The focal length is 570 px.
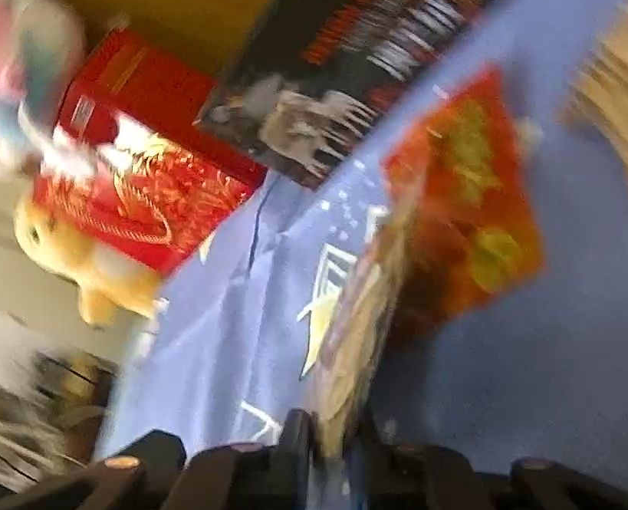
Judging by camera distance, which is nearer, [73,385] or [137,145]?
[137,145]

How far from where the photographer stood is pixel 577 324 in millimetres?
125

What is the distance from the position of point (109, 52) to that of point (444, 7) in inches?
14.06

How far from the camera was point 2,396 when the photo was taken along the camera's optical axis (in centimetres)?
98.4

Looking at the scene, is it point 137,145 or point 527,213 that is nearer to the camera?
point 527,213

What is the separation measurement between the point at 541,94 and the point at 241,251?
30.1cm

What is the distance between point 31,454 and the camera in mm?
810

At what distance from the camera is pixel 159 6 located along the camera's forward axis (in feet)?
1.705

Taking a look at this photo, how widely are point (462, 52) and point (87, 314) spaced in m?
0.590

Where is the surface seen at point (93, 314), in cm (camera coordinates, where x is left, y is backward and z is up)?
(28.1, -68.5, -7.3)

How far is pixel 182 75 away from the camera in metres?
0.526

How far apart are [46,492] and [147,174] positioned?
1.577ft

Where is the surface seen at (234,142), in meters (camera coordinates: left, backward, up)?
(0.048, -0.335, 0.068)

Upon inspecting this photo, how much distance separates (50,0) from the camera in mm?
476

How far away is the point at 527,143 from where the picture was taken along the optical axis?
17.2 centimetres

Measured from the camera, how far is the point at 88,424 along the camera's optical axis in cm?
81.5

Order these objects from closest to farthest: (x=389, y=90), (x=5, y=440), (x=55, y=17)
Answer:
(x=389, y=90), (x=55, y=17), (x=5, y=440)
